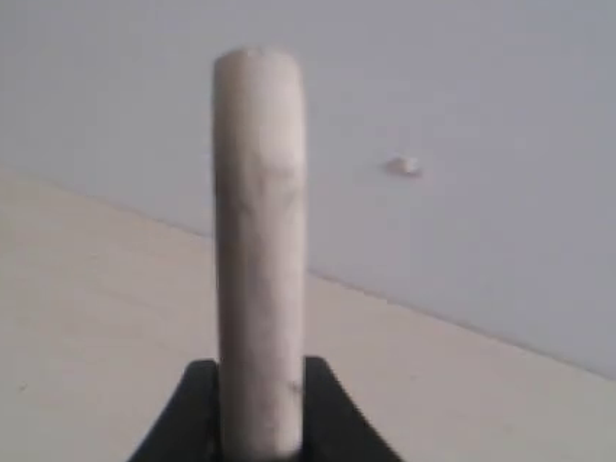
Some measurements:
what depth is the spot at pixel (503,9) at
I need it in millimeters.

about 436 mm

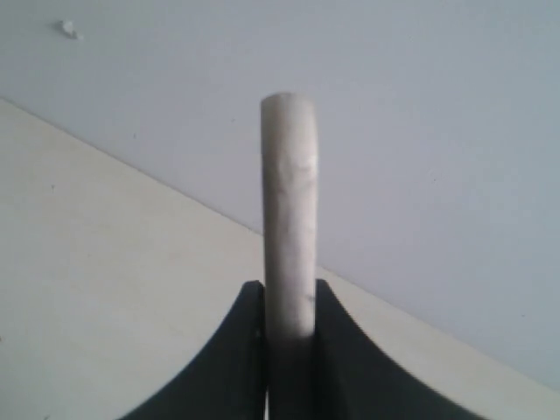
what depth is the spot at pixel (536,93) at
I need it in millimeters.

about 311 mm

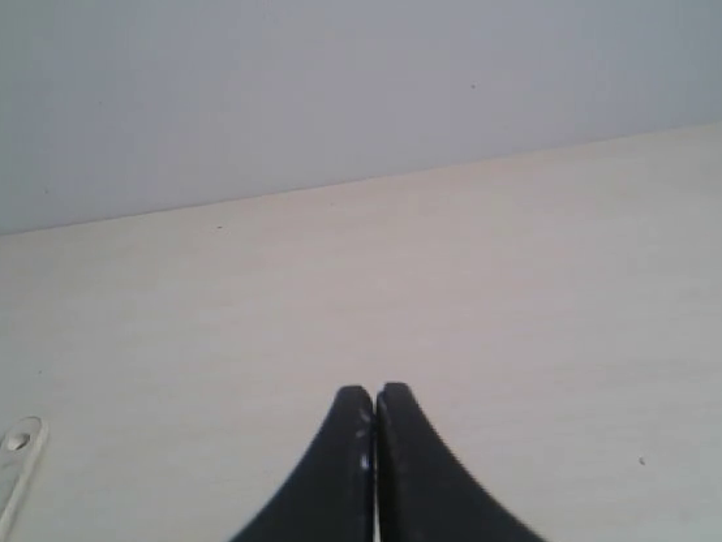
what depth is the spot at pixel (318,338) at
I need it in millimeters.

about 459 mm

